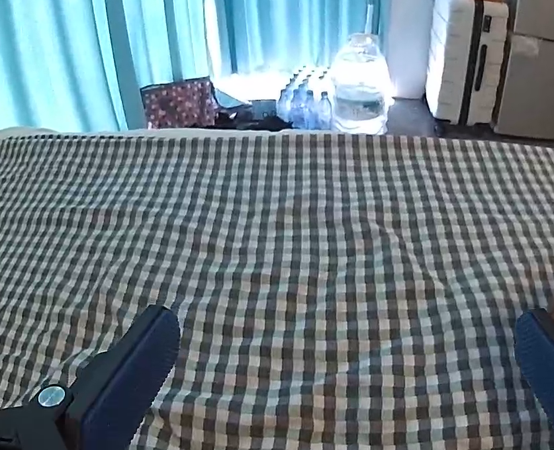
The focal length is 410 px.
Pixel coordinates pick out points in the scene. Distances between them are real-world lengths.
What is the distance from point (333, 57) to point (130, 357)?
2121mm

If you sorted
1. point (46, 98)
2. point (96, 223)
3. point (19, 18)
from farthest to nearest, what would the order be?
point (46, 98) > point (19, 18) > point (96, 223)

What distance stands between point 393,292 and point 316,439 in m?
0.154

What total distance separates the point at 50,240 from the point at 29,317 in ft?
0.376

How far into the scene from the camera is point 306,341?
1.118ft

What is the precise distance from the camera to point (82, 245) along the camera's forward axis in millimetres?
447

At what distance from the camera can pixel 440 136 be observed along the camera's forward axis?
165.5 cm

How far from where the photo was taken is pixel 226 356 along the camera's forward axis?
1.113 feet

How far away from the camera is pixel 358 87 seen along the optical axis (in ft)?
4.905

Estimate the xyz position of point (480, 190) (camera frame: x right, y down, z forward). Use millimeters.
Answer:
(244, -39, 448)

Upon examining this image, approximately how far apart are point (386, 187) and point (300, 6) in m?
1.741

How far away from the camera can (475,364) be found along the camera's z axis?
28.8 centimetres

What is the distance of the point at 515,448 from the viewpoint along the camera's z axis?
23.4 cm

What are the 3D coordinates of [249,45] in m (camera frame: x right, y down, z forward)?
(-0.174, -0.954, 2.046)

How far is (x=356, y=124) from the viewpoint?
5.241 feet

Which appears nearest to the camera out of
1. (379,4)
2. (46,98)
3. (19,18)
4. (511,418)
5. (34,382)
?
(511,418)

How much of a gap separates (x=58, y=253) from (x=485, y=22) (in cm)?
159.0

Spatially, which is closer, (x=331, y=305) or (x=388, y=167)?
(x=331, y=305)

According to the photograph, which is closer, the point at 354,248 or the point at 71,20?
the point at 354,248

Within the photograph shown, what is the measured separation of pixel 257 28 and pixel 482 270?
1.972 meters

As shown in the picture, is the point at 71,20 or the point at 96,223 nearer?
the point at 96,223

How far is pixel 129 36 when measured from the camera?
4.467 feet

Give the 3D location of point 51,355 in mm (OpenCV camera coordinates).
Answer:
(-226, 129, 344)
